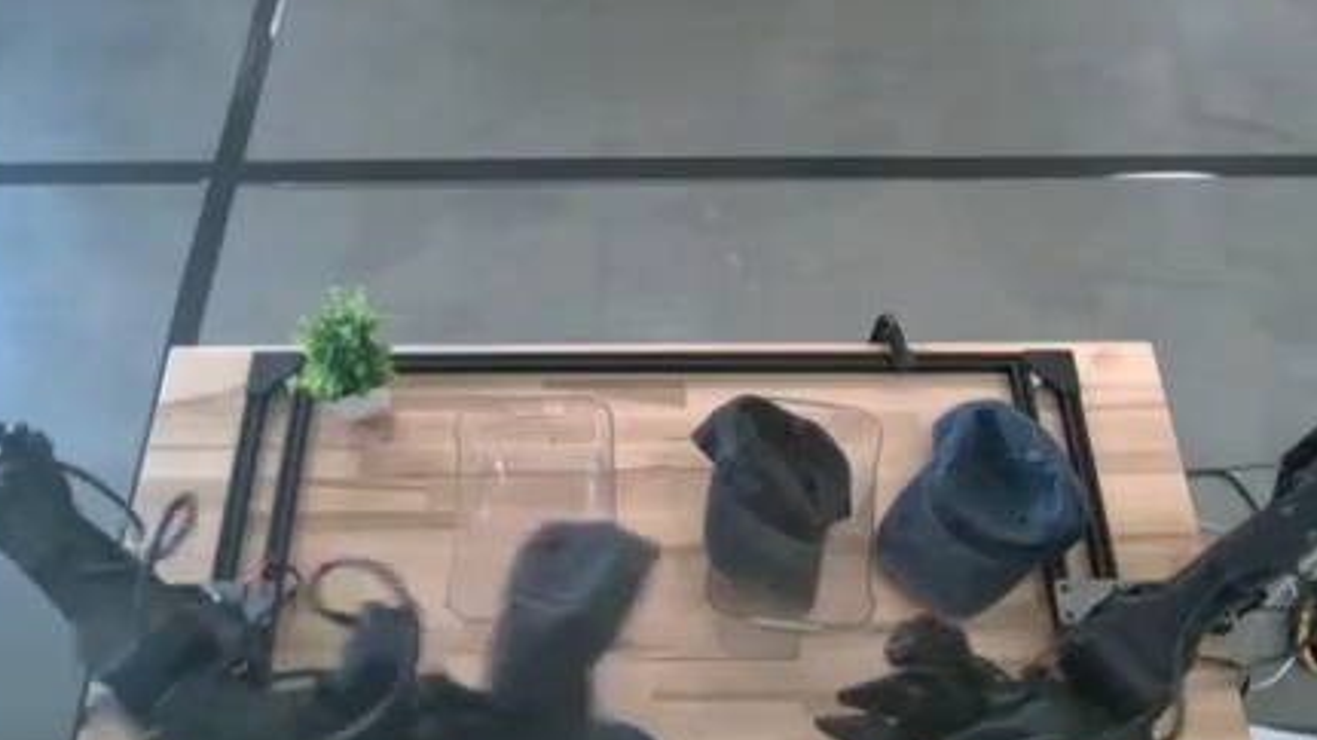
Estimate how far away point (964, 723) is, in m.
0.730
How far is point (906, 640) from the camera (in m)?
0.736
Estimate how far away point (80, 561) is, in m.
0.609
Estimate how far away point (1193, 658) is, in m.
0.649
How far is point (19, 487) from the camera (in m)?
0.632
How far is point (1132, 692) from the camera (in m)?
0.650
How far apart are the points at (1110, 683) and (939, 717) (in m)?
0.131
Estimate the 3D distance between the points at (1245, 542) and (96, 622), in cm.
74.6
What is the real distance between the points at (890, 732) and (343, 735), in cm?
39.4
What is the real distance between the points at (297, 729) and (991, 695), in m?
0.489
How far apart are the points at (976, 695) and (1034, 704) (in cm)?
6.0
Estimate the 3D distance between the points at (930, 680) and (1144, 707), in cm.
13.9
